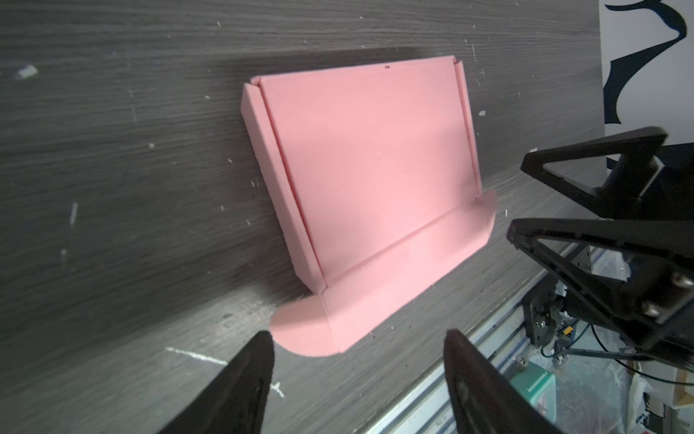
(1) Q: distance between point (274,190) and point (279,45) in centimetres?
Solution: Measured point to point, point (274,190) and point (279,45) are 9.1 cm apart.
(2) Quick sanity check: point (67,22) more than 6 cm out from the camera? Return a boolean.
Solution: true
(3) What's the depth of point (279,45) in this frame in centimetres?
Solution: The camera sees point (279,45) at a depth of 15.2 cm.
(4) Between point (289,418) and point (67,22), how far is it in centimetres?
Solution: The segment joining point (67,22) and point (289,418) has a length of 23.1 cm.
